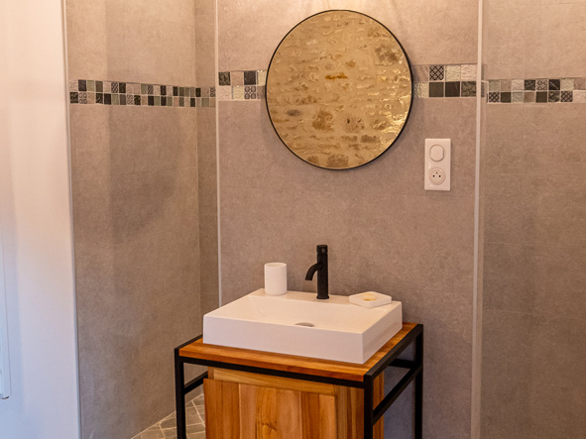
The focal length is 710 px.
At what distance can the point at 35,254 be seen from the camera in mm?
2822

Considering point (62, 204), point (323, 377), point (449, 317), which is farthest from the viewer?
point (62, 204)

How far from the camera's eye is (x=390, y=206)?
2404 mm

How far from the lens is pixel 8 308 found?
2.71 m

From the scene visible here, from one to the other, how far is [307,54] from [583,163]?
1.31 metres

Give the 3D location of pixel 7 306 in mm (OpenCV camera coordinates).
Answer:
(-1056, 324, 2701)

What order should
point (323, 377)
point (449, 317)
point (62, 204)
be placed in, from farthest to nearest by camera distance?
point (62, 204)
point (449, 317)
point (323, 377)

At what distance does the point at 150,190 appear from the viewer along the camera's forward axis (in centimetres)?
337

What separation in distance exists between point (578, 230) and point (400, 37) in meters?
1.25

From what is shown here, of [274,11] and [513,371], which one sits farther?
[513,371]

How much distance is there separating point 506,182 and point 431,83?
3.11 feet

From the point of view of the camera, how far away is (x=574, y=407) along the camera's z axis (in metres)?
3.08

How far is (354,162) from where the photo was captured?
2411 mm

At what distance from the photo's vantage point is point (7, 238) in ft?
8.85

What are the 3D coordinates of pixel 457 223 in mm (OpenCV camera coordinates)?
(538, 13, 2306)

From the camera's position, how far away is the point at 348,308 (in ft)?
7.57

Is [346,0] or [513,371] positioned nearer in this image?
[346,0]

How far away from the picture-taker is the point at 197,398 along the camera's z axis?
3.86 metres

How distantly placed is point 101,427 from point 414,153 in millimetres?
1879

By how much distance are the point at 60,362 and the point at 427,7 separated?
200 centimetres

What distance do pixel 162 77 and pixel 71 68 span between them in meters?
0.55

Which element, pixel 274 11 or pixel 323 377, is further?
pixel 274 11

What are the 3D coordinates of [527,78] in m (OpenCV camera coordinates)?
(0.99, -0.60, 2.98)
